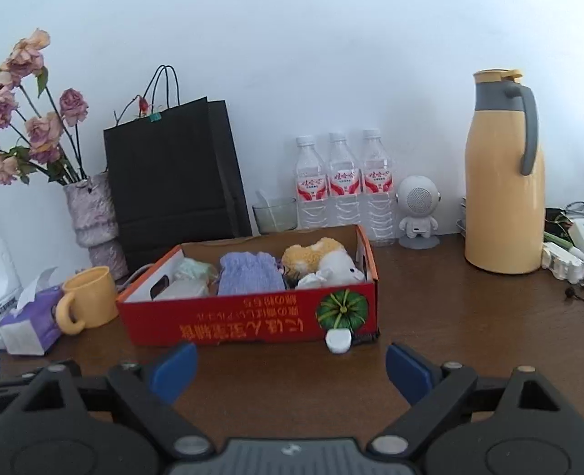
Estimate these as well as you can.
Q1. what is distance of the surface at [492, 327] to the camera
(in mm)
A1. 339 millimetres.

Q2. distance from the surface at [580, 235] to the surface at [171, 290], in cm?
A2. Roughly 70.1 centimetres.

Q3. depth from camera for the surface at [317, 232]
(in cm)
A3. I'd estimate 57.3 centimetres.

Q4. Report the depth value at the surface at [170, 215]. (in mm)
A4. I'd estimate 617 millimetres.

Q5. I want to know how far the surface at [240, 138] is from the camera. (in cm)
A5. 67.0 centimetres.

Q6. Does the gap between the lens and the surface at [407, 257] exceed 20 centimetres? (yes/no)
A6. Yes.

